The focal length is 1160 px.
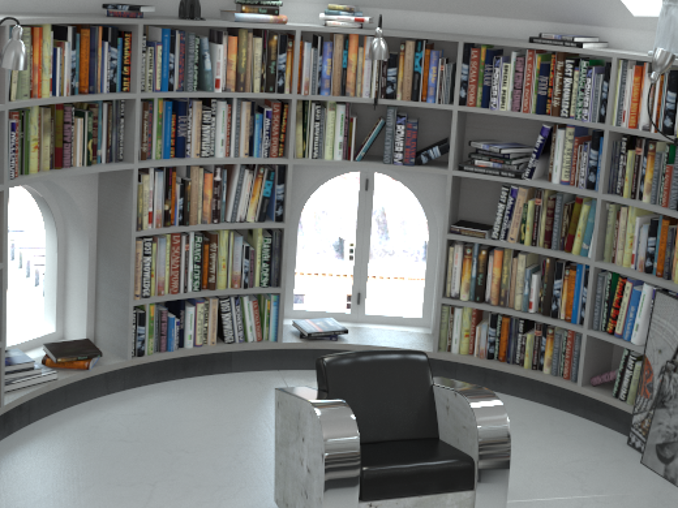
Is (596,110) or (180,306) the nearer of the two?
(596,110)

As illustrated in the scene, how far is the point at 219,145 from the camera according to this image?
657 cm

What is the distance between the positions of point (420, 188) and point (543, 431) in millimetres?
1687

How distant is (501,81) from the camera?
255 inches

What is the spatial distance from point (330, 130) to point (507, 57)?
3.64 feet

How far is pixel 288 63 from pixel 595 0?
1751mm

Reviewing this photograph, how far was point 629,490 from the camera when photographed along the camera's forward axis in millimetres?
5656

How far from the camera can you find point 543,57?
6.41m

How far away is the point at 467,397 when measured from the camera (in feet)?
16.1

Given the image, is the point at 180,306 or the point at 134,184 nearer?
the point at 134,184

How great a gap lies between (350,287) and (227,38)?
26.6m

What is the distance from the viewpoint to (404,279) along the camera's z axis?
33407 mm

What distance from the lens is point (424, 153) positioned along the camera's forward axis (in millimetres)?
6732

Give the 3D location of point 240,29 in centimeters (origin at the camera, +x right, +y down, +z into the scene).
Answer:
(-55, -126, 641)

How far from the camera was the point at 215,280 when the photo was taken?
6.73 metres

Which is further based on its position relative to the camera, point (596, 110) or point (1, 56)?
point (596, 110)

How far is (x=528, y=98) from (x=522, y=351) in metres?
1.48

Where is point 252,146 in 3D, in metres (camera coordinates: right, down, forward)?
(-0.50, -0.62, 6.68)

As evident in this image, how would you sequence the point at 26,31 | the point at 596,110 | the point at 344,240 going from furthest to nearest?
the point at 344,240
the point at 596,110
the point at 26,31

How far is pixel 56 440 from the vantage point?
19.1ft

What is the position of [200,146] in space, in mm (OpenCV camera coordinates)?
(-783, -609, 6530)

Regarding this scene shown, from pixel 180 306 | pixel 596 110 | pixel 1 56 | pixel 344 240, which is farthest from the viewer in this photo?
pixel 344 240

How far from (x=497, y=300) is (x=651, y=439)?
1.27 meters
